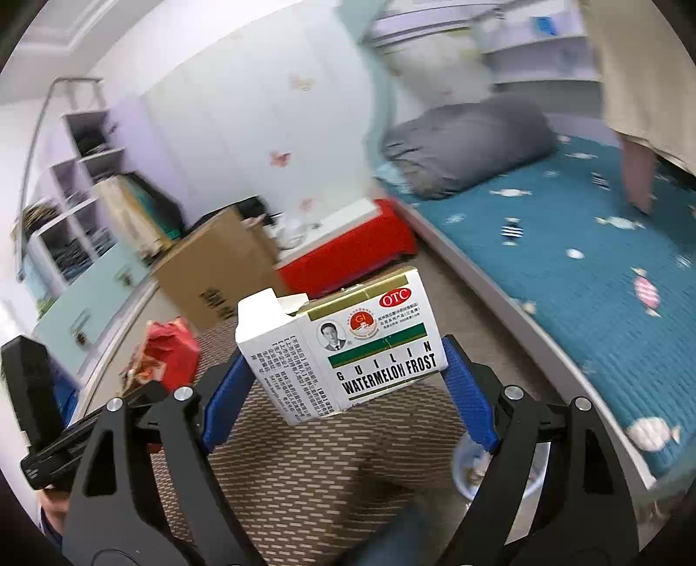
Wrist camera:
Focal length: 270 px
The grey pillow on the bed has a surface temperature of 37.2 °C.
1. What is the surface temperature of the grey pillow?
37.2 °C
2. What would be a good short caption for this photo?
Gripper holding a medicine box in a bedroom
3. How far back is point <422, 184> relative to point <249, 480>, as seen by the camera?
around 3 ft
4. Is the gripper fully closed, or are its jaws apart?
The jaws are partly open, with a small box between them.
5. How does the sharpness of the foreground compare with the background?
The foreground is fairly sharp, while the background is blurry.
